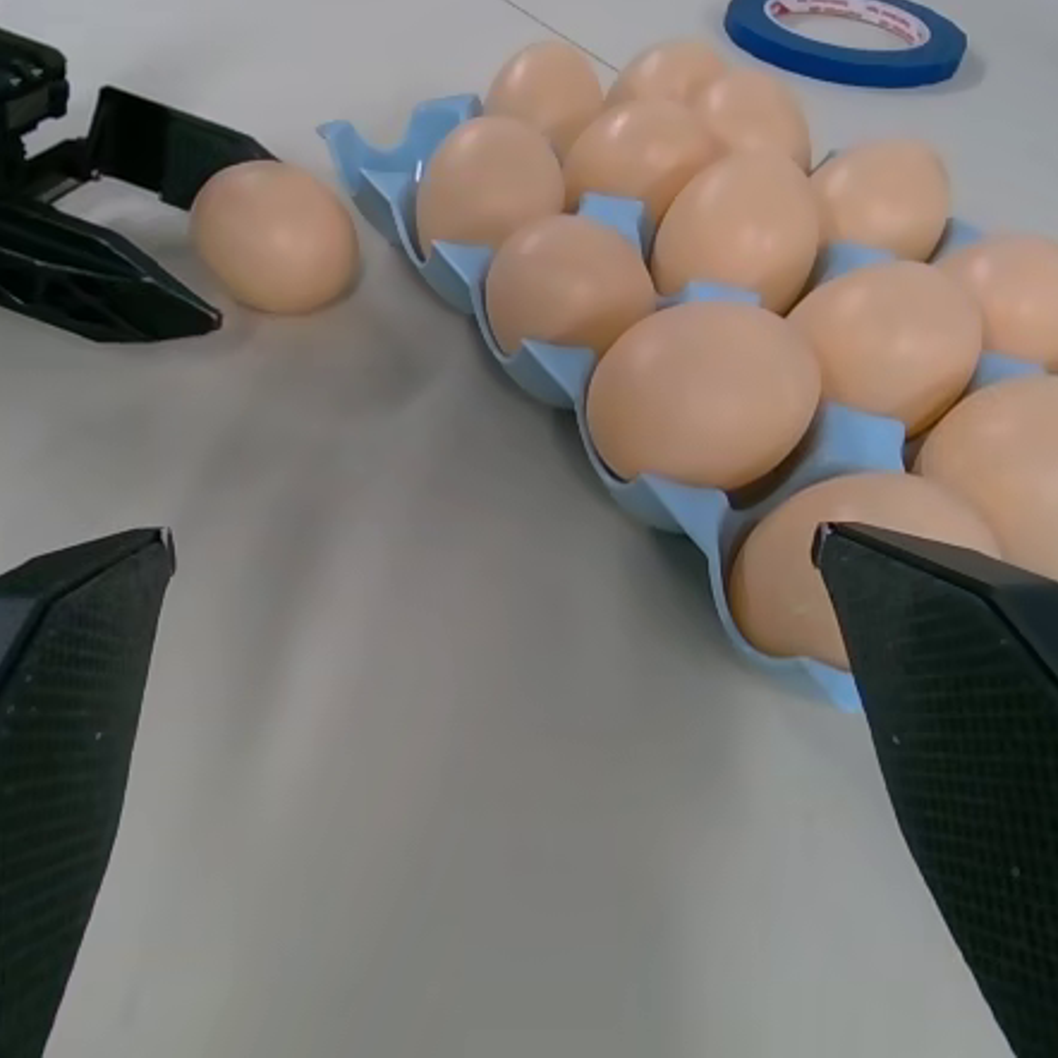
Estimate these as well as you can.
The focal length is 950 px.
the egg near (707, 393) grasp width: 46 mm
